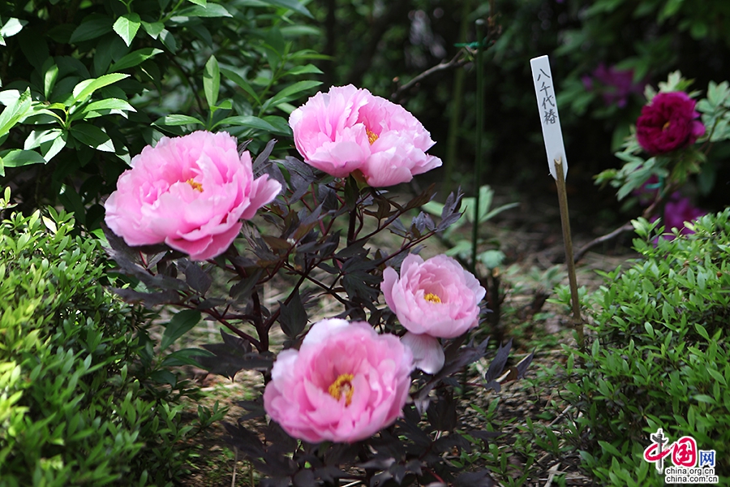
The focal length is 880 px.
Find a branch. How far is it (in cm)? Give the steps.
Pixel: (430, 71)
Edge pixels: (390, 97), (466, 51)
Apparent span = sqrt((466 - 390)^2 + (97 - 51)^2) = 89 px
Real span ≈ 13.6 cm
Depth = focal length * real span / apparent span = 880 * 13.6 / 89 = 134.5 cm
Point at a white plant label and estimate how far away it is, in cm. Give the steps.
Pixel: (549, 113)
Edge pixels: (538, 58), (556, 179)
Apparent span = sqrt((556 - 538)^2 + (179 - 58)^2) = 122 px
Real span ≈ 15.6 cm
Depth = focal length * real span / apparent span = 880 * 15.6 / 122 = 112.5 cm
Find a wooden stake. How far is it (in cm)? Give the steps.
Pixel: (569, 252)
Edge pixels: (558, 157), (581, 347)
Apparent span = sqrt((581 - 558)^2 + (347 - 157)^2) = 191 px
Real span ≈ 24.1 cm
Depth = focal length * real span / apparent span = 880 * 24.1 / 191 = 111.0 cm
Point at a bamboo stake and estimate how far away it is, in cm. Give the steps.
Pixel: (478, 143)
Edge pixels: (474, 272), (481, 19)
Apparent span = sqrt((481 - 474)^2 + (272 - 19)^2) = 253 px
Real span ≈ 38.6 cm
Depth = focal length * real span / apparent span = 880 * 38.6 / 253 = 134.3 cm
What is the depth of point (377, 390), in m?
0.838
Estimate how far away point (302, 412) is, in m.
0.833
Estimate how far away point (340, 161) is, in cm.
91.6
